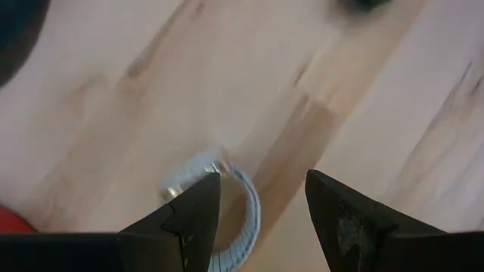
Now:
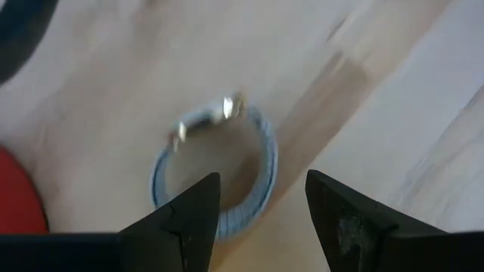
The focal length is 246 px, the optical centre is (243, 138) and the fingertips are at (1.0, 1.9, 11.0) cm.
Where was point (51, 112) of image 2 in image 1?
[57, 181]
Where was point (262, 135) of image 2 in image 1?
[244, 183]
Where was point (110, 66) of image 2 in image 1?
[103, 133]
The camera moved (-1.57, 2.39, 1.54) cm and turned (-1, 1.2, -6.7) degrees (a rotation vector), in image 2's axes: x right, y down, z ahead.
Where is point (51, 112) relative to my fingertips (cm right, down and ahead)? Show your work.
Same point in image 1: (57, 181)
Lens distortion: small
With the camera's turn undone = (57, 181) rotated by (1, -1.2, 6.7) degrees = (46, 155)
Parallax in y = 155 − 112 = 43 px
Pixels from centre = 155 − 138 = 17 px
Depth = (focal length × move down − pixels from centre × move ahead) / parallax = (246 × 2.39 − 17 × 1.54) / 43 = (587.94 − 26.18) / 43 = 561.76 / 43 = 13.1 cm
Right of the camera ≈ -10.4 cm
Down from the camera ≈ -1.4 cm
From the fingertips = (right, down, depth) − fingertips = (-10.4, -1.4, 13.1) − (1.0, 1.9, 11.0) = (-11.4, -3.3, 2.1) cm
Between the fingers? no
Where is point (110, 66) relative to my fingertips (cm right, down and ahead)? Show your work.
Same point in image 1: (103, 133)
Lens distortion: small
With the camera's turn undone = (103, 133) rotated by (1, -1.2, 6.7) degrees = (98, 112)
Parallax in y = 112 − 66 = 46 px
Pixels from centre = 112 − 138 = -26 px
Depth = (focal length × move down − pixels from centre × move ahead) / parallax = (246 × 2.39 − (-26) × 1.54) / 46 = (587.94 − (-40.04)) / 46 = 627.98 / 46 = 13.7 cm
Right of the camera = (x − centre x) × depth / focal length = (110 − 243) × 13.7 / 246 = -7.4 cm
Down from the camera = (y − centre y) × depth / focal length = (66 − 138) × 13.7 / 246 = -4.0 cm
From the fingertips = (right, down, depth) − fingertips = (-7.4, -4.0, 13.7) − (1.0, 1.9, 11.0) = (-8.4, -5.9, 2.7) cm
Between the fingers? no
